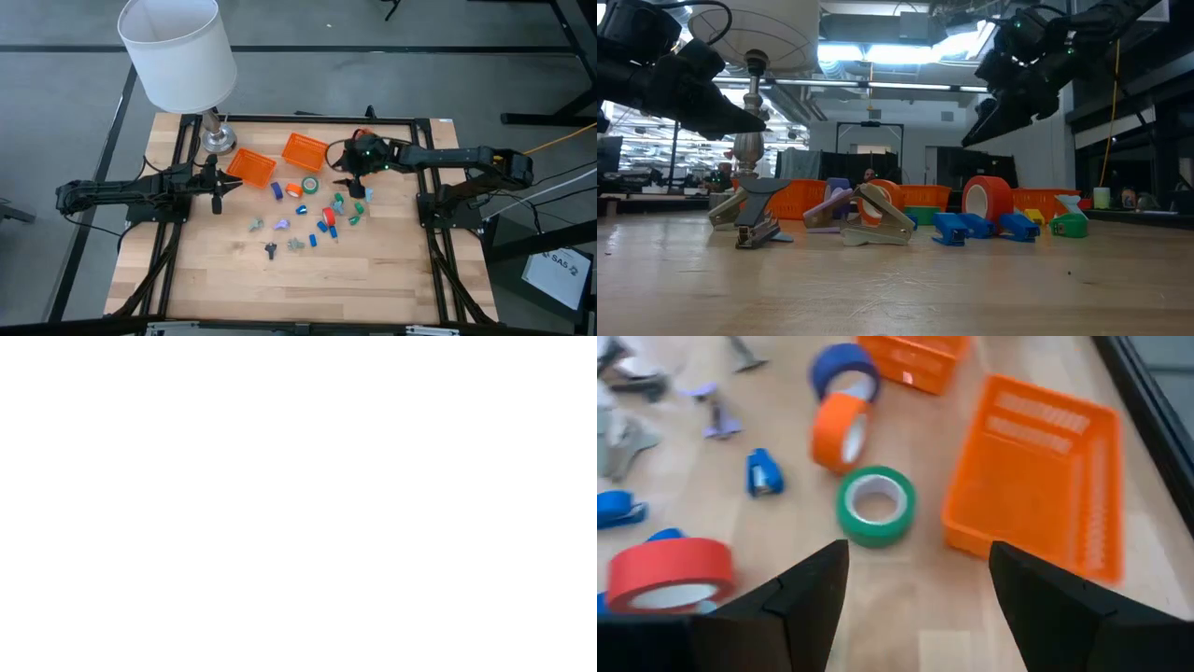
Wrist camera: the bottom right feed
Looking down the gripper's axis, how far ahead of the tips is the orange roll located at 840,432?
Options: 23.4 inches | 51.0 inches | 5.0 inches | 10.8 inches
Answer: 5.0 inches
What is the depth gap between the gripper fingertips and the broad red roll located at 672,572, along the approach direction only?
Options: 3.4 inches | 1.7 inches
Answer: 1.7 inches
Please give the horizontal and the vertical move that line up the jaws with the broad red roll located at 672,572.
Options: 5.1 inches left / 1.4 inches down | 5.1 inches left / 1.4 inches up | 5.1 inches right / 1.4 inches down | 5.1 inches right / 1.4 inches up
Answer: 5.1 inches left / 1.4 inches down
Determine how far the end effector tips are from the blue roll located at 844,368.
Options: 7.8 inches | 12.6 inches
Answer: 7.8 inches
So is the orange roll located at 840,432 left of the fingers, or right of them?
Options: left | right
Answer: left
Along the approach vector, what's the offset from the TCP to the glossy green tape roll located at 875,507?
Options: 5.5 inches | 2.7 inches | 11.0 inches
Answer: 5.5 inches
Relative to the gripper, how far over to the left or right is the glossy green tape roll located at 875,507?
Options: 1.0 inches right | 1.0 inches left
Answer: 1.0 inches left
